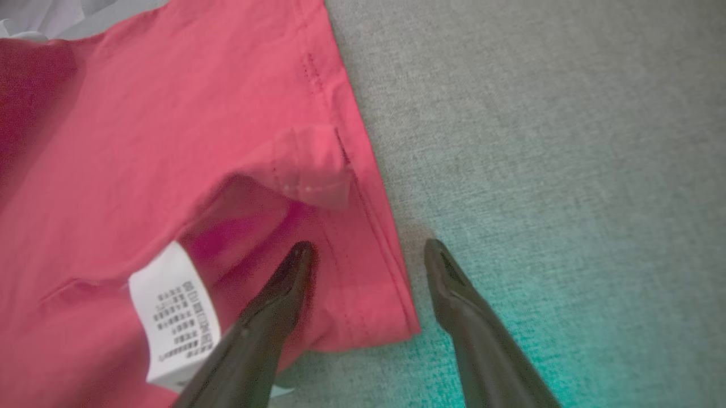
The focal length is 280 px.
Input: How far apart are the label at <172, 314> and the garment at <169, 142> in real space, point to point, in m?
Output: 0.092 meters
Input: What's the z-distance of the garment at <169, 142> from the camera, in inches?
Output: 5.2 inches
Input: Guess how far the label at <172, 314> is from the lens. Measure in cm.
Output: 8.0 centimeters
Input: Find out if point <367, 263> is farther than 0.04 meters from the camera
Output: yes
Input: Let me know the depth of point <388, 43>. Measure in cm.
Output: 13.1 centimeters
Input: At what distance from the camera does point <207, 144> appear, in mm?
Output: 126 millimeters
